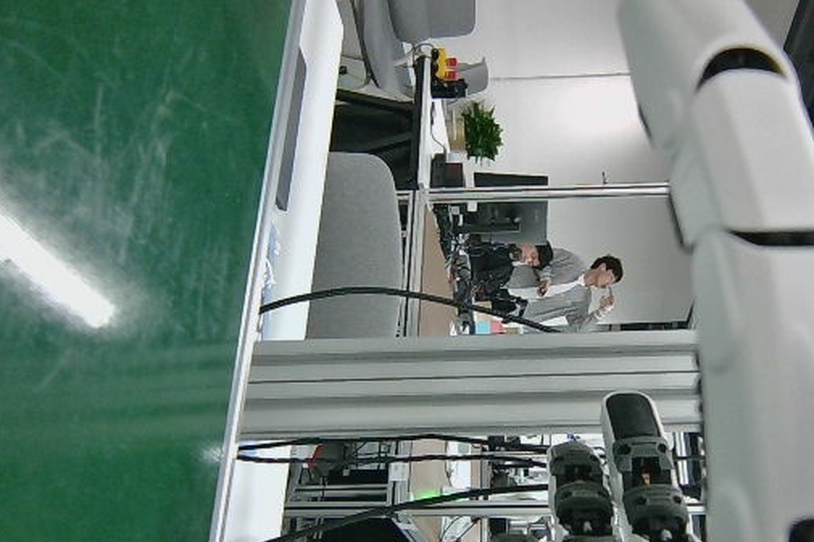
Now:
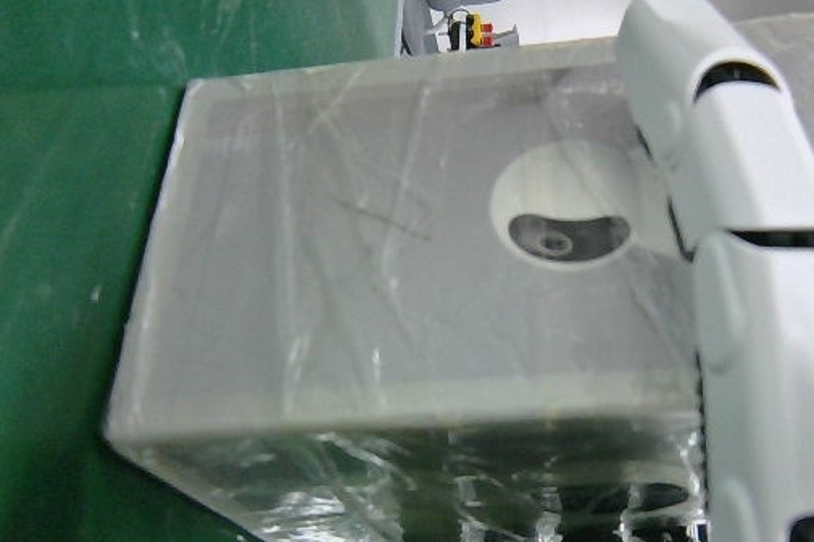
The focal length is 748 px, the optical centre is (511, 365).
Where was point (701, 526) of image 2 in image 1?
out of view
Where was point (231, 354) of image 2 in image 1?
out of view
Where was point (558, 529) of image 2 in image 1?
out of view
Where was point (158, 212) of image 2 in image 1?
out of view
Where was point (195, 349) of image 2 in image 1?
out of view
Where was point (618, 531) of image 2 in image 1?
out of view
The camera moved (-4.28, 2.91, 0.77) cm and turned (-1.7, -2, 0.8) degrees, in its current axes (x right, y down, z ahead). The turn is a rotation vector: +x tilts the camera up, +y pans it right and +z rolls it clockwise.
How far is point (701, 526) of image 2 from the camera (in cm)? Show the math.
In image 1: out of view, so can't triangulate
Depth by eye ≈ 15.5 cm
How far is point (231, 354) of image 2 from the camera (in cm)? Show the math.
In image 1: out of view, so can't triangulate
Depth by eye ≈ 9.8 cm
